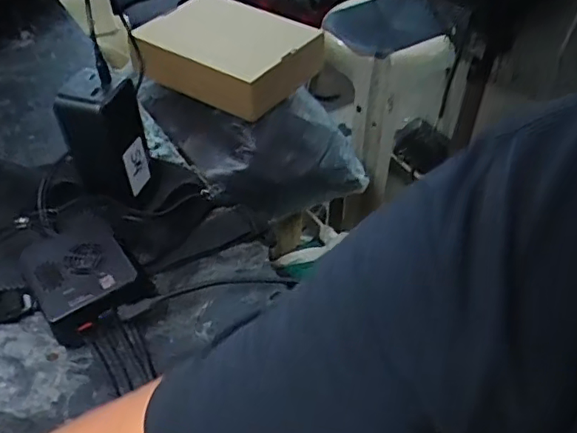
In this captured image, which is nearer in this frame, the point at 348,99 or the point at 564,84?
the point at 564,84

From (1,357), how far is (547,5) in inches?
26.30

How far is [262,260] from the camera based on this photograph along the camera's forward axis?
20.30 inches

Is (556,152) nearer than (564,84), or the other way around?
(556,152)

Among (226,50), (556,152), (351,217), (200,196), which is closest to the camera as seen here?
(556,152)

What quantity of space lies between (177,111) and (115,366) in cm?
58.1

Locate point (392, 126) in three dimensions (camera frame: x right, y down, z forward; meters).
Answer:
(0.228, -0.198, 1.266)

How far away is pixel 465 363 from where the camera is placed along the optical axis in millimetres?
174

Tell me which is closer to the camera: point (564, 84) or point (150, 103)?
point (564, 84)

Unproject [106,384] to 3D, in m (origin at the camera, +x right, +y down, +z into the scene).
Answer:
(-0.137, 0.127, 0.429)

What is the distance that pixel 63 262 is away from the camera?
44.7cm

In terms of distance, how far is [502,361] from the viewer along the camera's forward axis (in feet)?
0.559

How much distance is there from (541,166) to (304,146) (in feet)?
2.586

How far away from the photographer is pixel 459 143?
0.878 meters

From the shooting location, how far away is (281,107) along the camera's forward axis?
36.78 inches

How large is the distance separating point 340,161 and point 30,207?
56.2 cm

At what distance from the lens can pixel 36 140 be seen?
64.4 centimetres

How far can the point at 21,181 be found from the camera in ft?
1.708

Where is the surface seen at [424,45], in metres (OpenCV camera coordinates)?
(0.262, -0.329, 1.113)

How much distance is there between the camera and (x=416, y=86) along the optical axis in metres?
1.171

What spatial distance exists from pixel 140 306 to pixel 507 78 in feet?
1.898

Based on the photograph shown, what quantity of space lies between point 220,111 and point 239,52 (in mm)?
297

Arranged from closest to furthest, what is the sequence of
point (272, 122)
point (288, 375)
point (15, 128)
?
point (288, 375), point (15, 128), point (272, 122)
